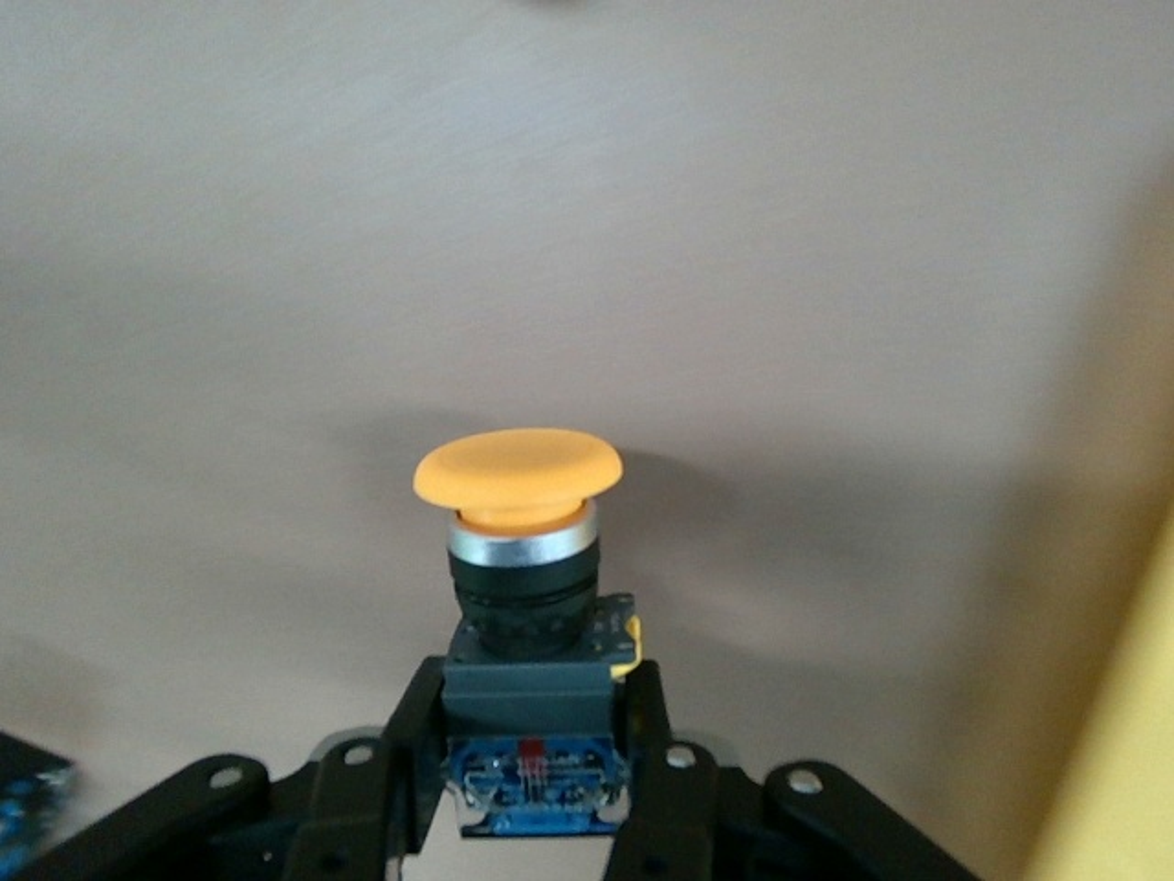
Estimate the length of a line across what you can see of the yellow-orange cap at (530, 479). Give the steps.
Real span ≈ 4.0 cm
Endpoints: (413, 490), (621, 471)
Apparent span = √((621 − 413)² + (490 − 471)²) = 209 px
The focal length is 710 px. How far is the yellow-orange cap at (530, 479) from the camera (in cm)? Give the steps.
Distance = focal length × real span / apparent span = 710 × 4.0 / 209 = 13.6 cm
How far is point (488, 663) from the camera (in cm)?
13.4
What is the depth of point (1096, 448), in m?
0.177
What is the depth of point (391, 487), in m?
0.194
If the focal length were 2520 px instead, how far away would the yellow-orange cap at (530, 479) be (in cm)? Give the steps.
Distance = focal length × real span / apparent span = 2520 × 4.0 / 209 = 48.2 cm
